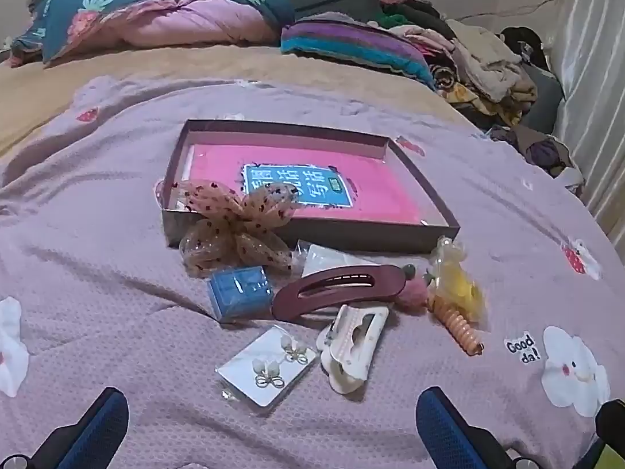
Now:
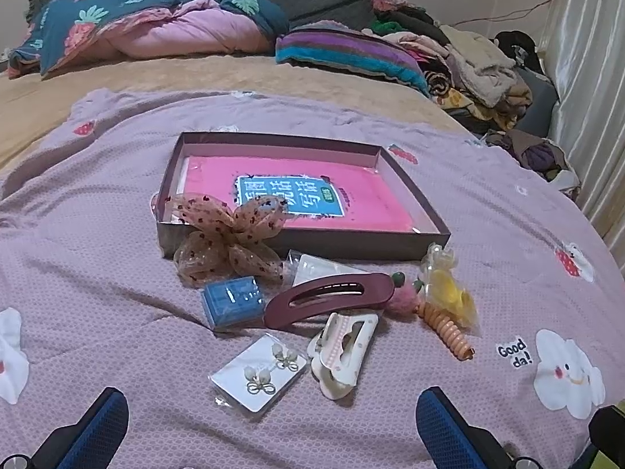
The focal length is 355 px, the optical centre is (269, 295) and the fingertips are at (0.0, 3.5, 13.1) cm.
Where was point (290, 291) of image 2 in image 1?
[299, 282]
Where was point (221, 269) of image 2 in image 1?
[228, 258]
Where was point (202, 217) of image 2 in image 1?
[210, 204]
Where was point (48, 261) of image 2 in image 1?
[48, 249]
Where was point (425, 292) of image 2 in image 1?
[436, 285]
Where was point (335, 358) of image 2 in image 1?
[346, 351]
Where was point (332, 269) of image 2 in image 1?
[342, 260]
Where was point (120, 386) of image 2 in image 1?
[122, 379]
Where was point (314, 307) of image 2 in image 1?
[323, 298]
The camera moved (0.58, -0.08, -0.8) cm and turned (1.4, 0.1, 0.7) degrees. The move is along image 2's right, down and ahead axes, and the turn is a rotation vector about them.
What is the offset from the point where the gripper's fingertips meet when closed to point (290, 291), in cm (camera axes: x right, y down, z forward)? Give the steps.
Match in image 1: (299, 282)
Lens distortion: small
Corrected for the turn = (299, 282) rotated by (-1.4, -0.1, -0.7) degrees = (298, 290)
Shift in x = 298 - 290 = 8 px, too small to triangulate
Estimated depth ≈ 28.8 cm
Right of the camera = (x - centre x) * depth / focal length = (290 - 269) * 28.8 / 355 = 1.7 cm
Down from the camera = (y - centre y) * depth / focal length = (291 - 295) * 28.8 / 355 = -0.3 cm
Offset = (right, down, depth) - fingertips = (1.7, -0.3, 28.8) - (0.0, 3.5, 13.1) = (1.7, -3.8, 15.7) cm
Would the fingertips close on that exact spot? no
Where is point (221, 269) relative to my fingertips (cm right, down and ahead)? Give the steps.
Match in image 1: (228, 258)
Lens distortion: small
Corrected for the turn = (228, 258) rotated by (-1.4, -0.1, -0.7) degrees = (227, 267)
Shift in x = 227 - 221 = 6 px, too small to triangulate
Estimated depth ≈ 29.6 cm
Right of the camera = (x - centre x) * depth / focal length = (221 - 269) * 29.6 / 355 = -4.0 cm
Down from the camera = (y - centre y) * depth / focal length = (269 - 295) * 29.6 / 355 = -2.2 cm
Offset = (right, down, depth) - fingertips = (-4.0, -2.2, 29.6) - (0.0, 3.5, 13.1) = (-4.0, -5.7, 16.5) cm
Would the fingertips close on that exact spot? no
